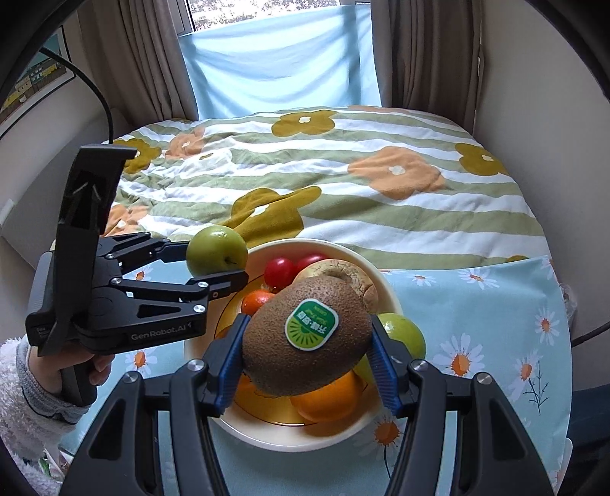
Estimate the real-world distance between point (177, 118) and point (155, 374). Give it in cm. 150.4 centimeters
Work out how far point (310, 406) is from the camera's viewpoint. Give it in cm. 14.4 centimeters
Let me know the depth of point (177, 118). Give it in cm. 111.1 centimeters
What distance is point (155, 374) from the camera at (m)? 0.209 meters
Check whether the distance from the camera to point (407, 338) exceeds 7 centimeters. Yes
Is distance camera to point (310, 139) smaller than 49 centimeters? No
